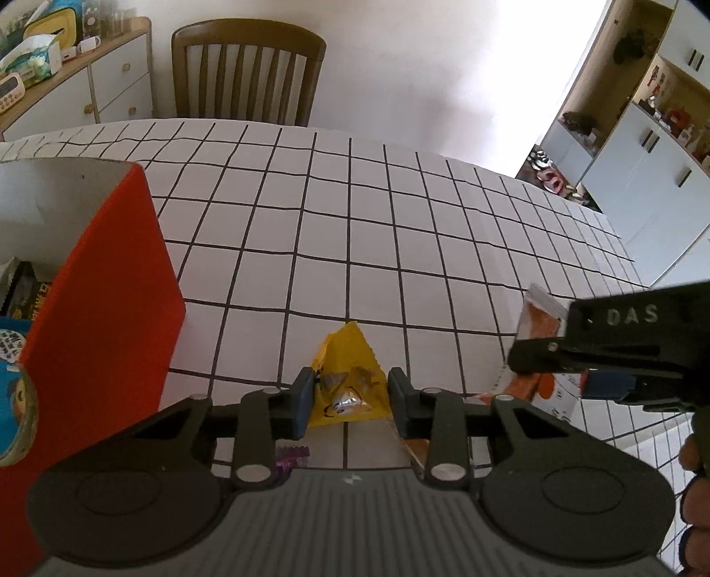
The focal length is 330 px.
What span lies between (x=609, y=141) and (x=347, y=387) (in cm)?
245.3

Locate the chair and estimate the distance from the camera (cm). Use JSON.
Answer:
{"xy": [249, 71], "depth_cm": 70.4}

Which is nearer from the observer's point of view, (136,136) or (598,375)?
(598,375)

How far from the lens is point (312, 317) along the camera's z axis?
198 millimetres

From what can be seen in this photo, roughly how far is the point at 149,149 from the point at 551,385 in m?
0.374

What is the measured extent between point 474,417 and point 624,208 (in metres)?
2.260

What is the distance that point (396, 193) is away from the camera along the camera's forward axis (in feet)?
0.935

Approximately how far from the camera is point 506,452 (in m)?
0.067

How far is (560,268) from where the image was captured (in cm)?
28.5

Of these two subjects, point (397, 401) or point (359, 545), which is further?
point (397, 401)

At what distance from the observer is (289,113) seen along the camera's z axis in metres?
0.765

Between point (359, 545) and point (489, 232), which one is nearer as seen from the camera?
point (359, 545)

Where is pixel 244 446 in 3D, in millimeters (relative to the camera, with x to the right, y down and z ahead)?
(-25, 35, 69)

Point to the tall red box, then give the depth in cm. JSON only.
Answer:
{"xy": [102, 320], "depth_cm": 8.9}

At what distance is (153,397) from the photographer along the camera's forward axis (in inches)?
5.48

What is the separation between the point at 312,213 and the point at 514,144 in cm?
101.3

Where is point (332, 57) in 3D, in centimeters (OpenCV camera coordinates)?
(-5.0, -63.6, 71.7)

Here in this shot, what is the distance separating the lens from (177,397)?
152 mm

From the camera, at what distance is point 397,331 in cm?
20.5
